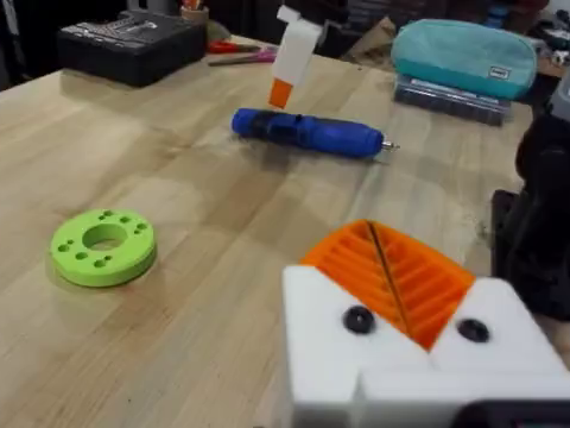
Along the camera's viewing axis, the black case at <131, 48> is 66.9cm out.
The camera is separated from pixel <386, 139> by 66.5cm.
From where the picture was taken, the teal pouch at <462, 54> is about 74.6cm away.
